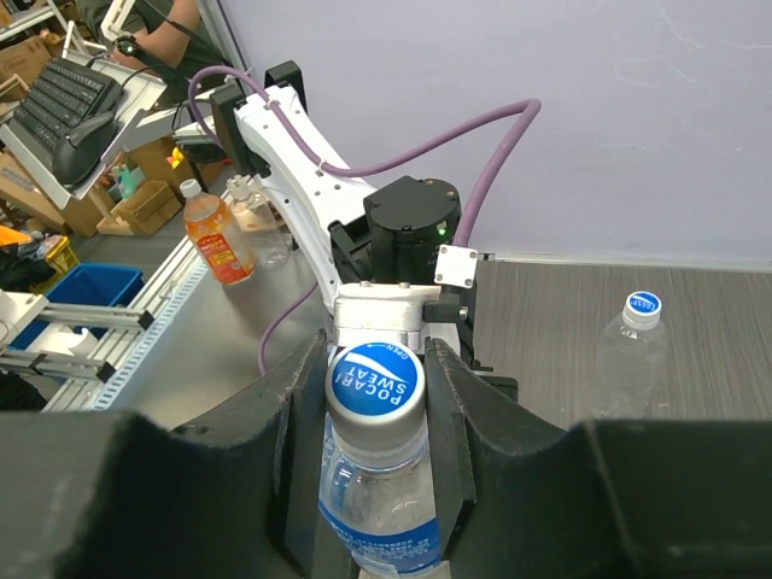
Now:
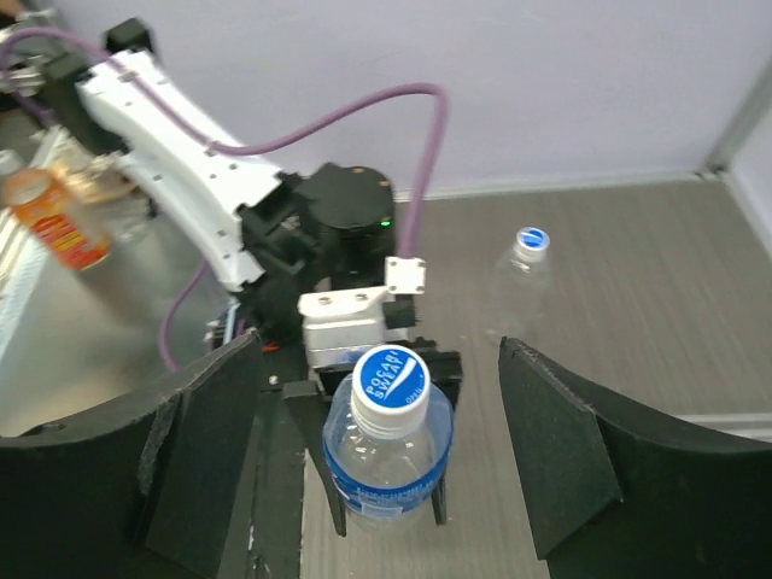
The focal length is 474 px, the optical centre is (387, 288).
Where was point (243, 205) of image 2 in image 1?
[336, 222]
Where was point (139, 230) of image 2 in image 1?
[280, 259]
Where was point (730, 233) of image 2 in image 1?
out of view
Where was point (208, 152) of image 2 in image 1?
[318, 172]
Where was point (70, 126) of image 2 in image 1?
[227, 148]
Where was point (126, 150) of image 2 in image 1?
[267, 173]
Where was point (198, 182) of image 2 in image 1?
[307, 200]
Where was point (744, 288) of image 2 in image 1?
out of view
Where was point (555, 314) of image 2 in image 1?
[683, 407]
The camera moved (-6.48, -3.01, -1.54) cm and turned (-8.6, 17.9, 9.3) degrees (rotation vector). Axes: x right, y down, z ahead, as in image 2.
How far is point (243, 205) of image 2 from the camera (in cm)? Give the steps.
Match in image 1: (336, 222)
Lens distortion: small
Without the rotation = (336, 222) rotated by (8.6, -17.9, -9.3) degrees = (153, 161)
Parallax in x = 153 - 243 = -90 px
Pixels from centre = 153 - 387 = -234 px
Depth = (focal length * move right - pixels from centre * move ahead) / parallax = (474 * (-6.48) - (-234) * (-1.54)) / (-90) = (-3071.52 - 360.36) / (-90) = -3431.88 / (-90) = 38.1 cm
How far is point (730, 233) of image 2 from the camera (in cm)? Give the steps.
Match in image 1: out of view, so can't triangulate
Depth by eye: about 74.1 cm
